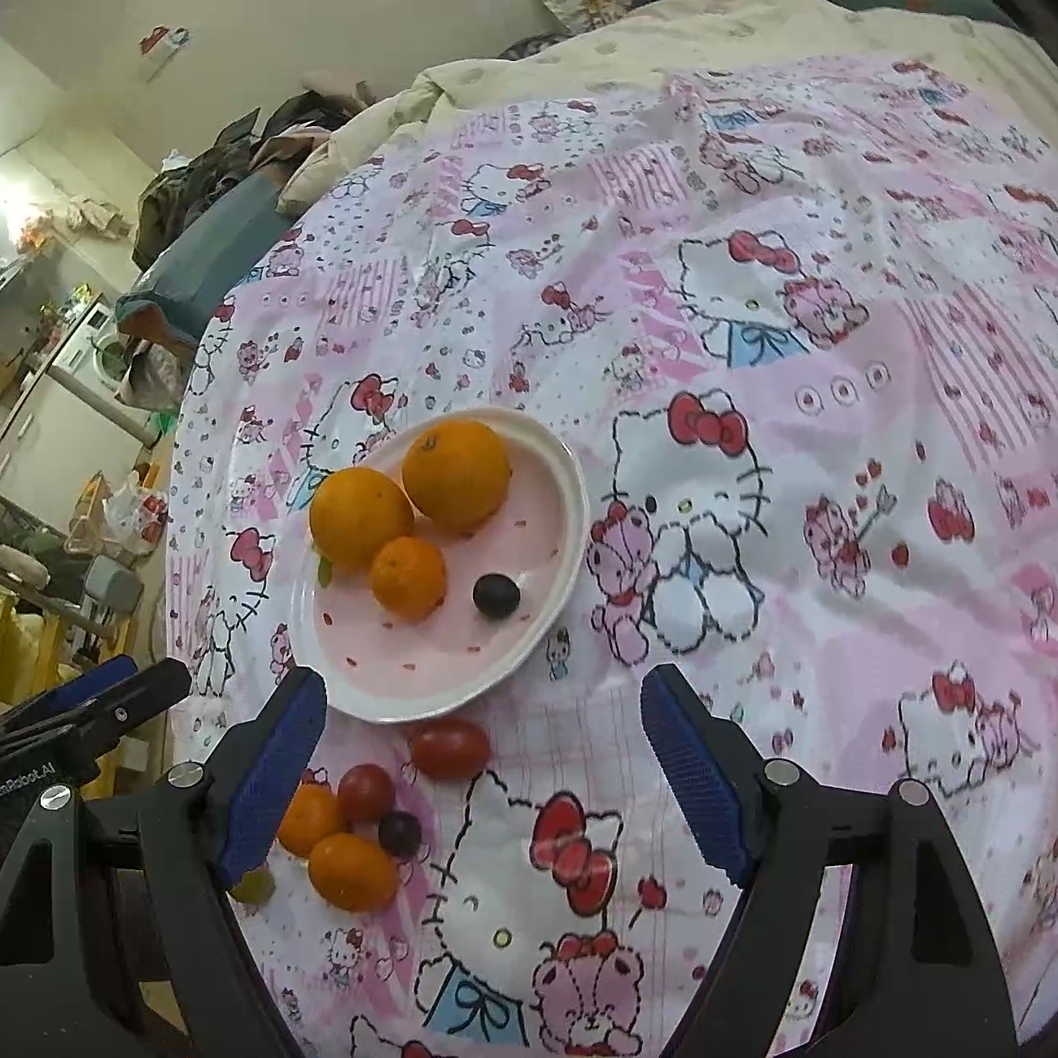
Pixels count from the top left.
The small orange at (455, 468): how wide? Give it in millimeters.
61 millimeters
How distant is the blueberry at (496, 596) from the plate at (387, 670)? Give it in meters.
0.076 meters
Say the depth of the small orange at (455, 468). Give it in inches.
10.5 inches
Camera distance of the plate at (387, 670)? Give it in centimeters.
27.0 centimeters
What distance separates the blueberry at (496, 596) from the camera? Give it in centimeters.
25.1 centimeters
